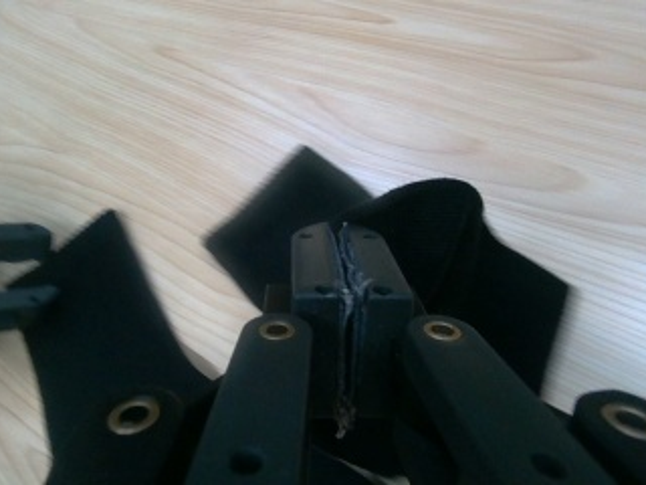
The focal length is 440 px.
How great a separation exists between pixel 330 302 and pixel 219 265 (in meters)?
0.140

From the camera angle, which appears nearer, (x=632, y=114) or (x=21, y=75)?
(x=632, y=114)

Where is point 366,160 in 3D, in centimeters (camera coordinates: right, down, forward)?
(2.1, -4.0, 21.5)

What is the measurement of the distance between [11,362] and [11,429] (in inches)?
1.32

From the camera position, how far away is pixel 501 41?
225mm

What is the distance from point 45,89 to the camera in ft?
0.959

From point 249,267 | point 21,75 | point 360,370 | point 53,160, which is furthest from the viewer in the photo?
point 21,75

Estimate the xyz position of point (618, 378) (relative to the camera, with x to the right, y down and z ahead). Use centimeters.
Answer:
(10.3, 4.8, 16.0)

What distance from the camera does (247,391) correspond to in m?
0.059

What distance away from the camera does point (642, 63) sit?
205 mm

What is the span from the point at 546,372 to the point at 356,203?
10.2 cm

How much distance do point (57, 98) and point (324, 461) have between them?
285 mm

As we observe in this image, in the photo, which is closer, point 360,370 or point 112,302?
point 360,370

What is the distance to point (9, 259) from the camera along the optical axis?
8.50 inches

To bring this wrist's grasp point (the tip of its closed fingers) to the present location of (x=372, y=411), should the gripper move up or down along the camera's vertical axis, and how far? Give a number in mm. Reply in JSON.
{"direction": "down", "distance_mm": 24}

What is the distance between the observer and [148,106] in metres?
0.263

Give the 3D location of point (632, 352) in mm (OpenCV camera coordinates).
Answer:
(109, 39, 163)

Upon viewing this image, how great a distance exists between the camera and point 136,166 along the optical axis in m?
0.247

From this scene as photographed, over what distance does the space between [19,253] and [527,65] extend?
27.2cm

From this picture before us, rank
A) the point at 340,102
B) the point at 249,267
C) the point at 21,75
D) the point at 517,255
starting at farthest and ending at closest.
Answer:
the point at 21,75, the point at 340,102, the point at 249,267, the point at 517,255

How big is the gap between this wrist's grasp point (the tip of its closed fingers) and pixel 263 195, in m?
0.116

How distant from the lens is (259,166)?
0.745ft

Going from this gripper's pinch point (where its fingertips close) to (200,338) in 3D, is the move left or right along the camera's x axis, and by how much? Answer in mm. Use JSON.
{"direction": "left", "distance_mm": 57}

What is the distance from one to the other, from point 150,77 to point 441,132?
0.184 m

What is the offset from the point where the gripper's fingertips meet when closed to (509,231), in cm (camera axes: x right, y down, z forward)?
(7.7, -1.3, 7.6)

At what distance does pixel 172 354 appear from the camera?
0.196 metres

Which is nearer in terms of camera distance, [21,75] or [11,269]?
[11,269]
